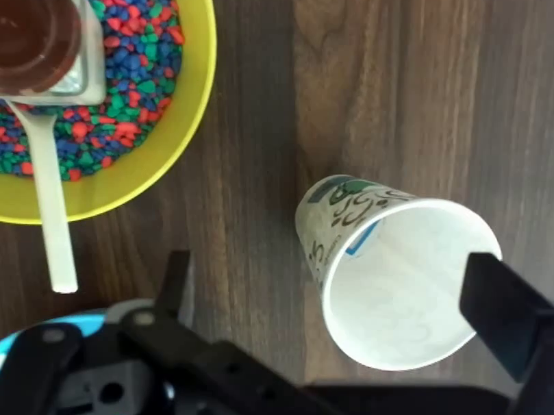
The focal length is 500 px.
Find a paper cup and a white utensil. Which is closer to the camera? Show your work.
Paper cup: pixel (388, 240), depth ≈ 30.6 cm
White utensil: pixel (38, 124), depth ≈ 25.4 cm
Compare the depths: 25.4 < 30.6
Closer to the camera: white utensil
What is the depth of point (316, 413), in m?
0.077
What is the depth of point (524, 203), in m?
0.360
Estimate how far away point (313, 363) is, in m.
0.380
